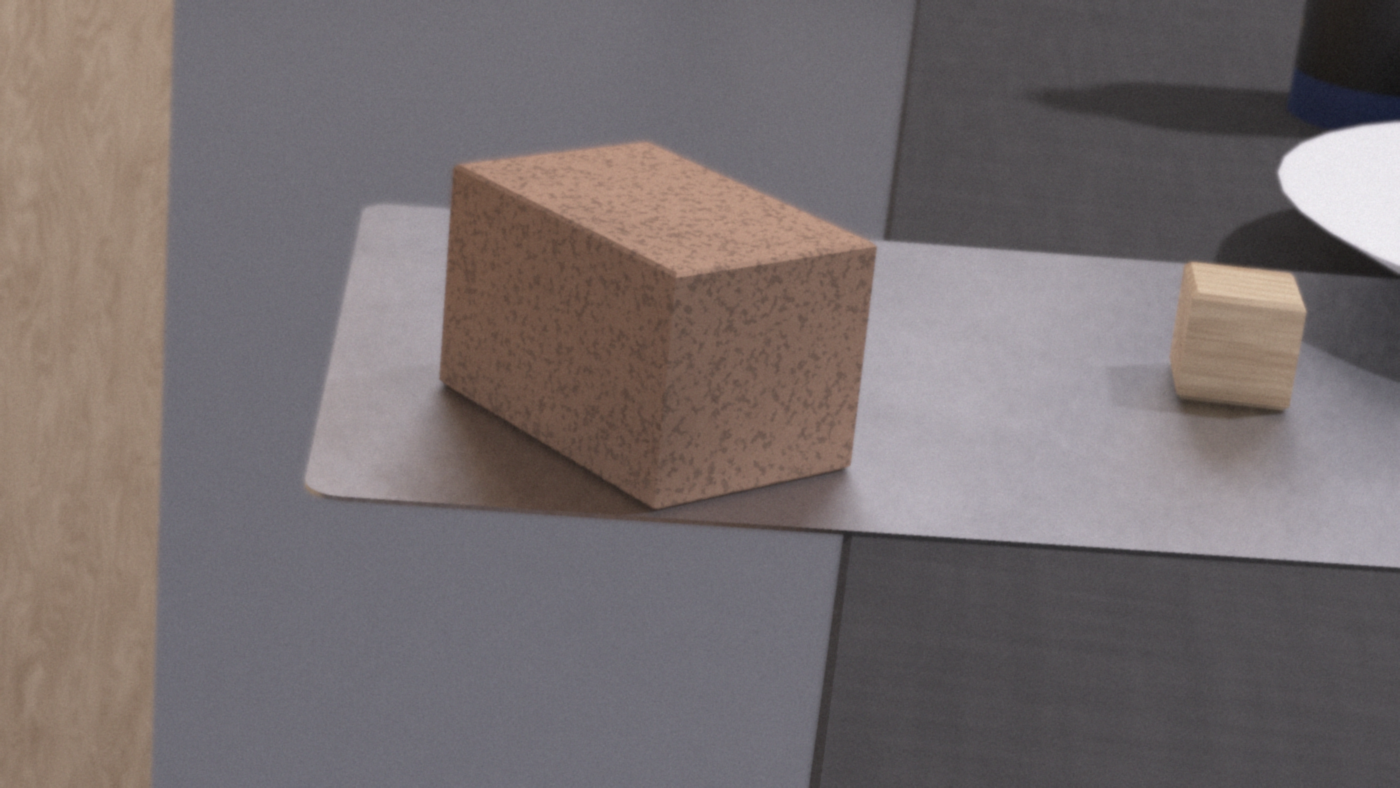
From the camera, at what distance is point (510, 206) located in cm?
61.0

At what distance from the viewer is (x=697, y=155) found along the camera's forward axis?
3.463 m

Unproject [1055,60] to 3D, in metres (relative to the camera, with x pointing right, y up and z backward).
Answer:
(0.124, 0.116, -0.998)

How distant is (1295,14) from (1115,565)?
0.572 meters

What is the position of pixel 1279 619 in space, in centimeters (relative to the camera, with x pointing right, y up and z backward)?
(11.5, -4.5, -56.7)

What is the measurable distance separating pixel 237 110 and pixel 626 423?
115.87 inches

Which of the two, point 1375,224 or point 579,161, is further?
point 1375,224

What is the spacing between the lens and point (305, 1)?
13.171 feet

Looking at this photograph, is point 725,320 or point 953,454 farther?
point 953,454

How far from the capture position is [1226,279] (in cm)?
68.2

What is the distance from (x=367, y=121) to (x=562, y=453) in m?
2.903

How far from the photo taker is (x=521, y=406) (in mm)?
618

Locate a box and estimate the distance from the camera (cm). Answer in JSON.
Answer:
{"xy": [655, 319], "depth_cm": 57.5}

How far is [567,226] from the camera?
0.595 m

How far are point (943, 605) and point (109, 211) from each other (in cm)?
65.1

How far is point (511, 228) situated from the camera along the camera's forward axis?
61.1 centimetres

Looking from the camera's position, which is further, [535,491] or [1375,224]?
[1375,224]

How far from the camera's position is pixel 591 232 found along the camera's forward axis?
589 mm
